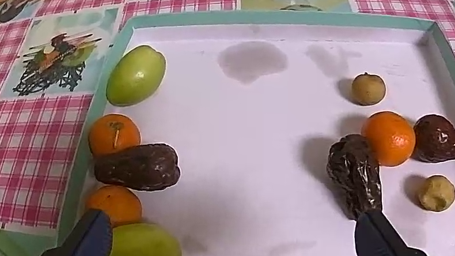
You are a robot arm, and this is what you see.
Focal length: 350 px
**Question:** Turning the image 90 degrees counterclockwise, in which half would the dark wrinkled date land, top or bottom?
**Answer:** bottom

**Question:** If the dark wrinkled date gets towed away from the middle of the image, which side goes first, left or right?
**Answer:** left

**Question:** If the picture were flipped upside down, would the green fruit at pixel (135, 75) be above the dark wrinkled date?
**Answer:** no

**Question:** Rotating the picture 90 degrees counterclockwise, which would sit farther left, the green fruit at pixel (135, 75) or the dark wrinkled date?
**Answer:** the green fruit

